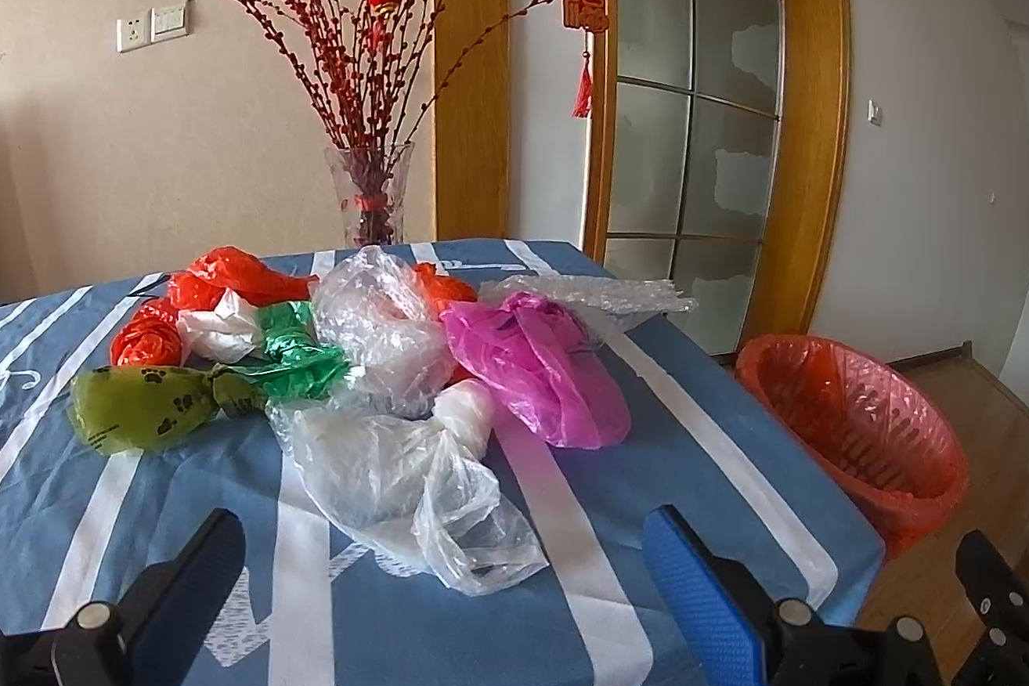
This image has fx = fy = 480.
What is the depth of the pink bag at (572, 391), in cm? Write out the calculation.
Actual size ≈ 13.1 cm
Edges: (480, 302), (623, 440)
Size in the image = sqrt((623 - 480)^2 + (440 - 302)^2) = 199 px
Depth = focal length * actual size / size in the image = 480 * 13.1 / 199 = 31.6 cm
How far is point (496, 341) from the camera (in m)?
0.299
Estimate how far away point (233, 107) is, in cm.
79.8
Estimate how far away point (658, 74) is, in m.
1.150
